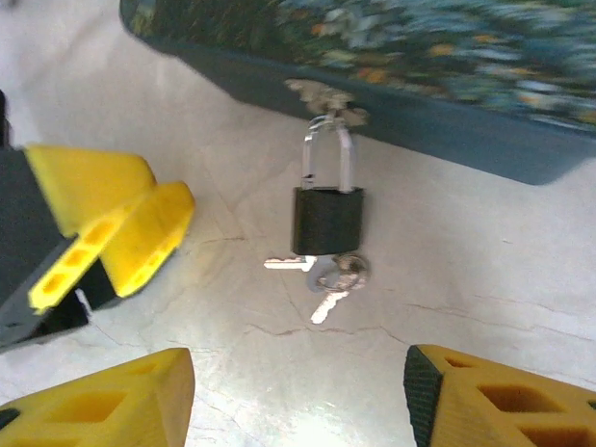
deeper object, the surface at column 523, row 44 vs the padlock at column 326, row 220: the padlock at column 326, row 220
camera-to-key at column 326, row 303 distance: 18.2 centimeters
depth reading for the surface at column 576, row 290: 14.7 centimeters
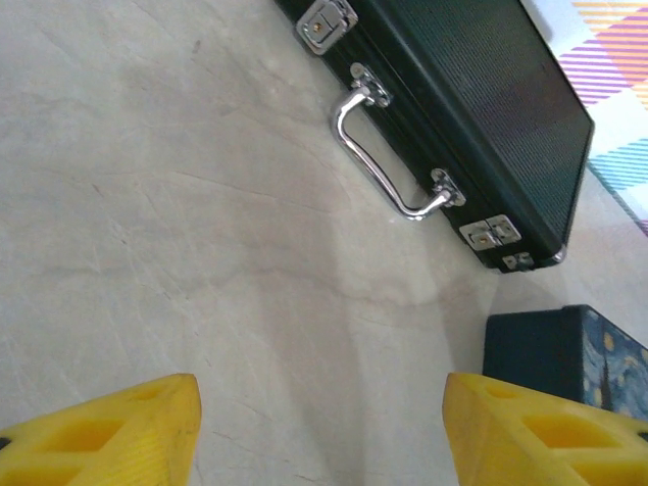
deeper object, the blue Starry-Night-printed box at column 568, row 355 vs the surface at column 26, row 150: the blue Starry-Night-printed box at column 568, row 355
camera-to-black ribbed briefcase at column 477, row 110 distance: 27.8 centimeters
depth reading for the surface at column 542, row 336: 29.3 centimeters
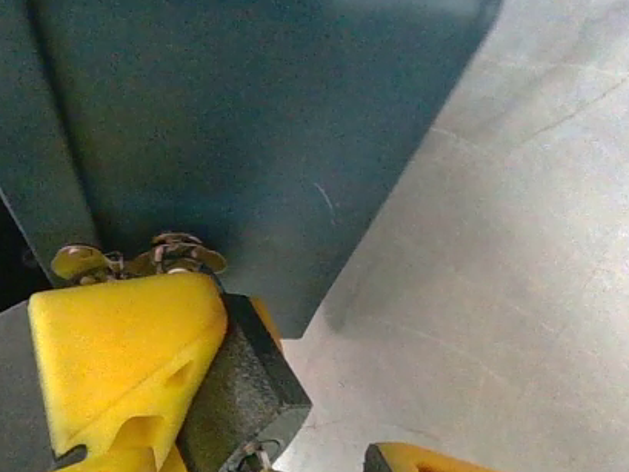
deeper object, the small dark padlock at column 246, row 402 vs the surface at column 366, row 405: the surface at column 366, row 405
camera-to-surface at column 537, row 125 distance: 15.7 centimeters
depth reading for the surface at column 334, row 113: 9.1 centimeters
